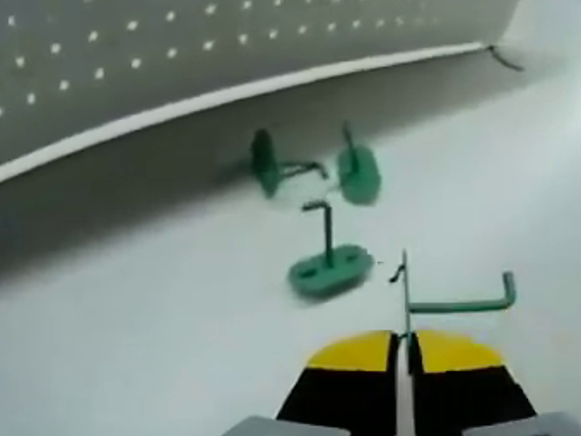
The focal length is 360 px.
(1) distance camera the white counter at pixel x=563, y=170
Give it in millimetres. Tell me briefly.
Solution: 255 millimetres.
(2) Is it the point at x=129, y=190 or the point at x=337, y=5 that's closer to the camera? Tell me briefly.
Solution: Should be the point at x=129, y=190.
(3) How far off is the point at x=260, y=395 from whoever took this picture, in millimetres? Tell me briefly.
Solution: About 153 millimetres from the camera.
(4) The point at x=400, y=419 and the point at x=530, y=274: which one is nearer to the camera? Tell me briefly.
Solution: The point at x=400, y=419, by the look of it.
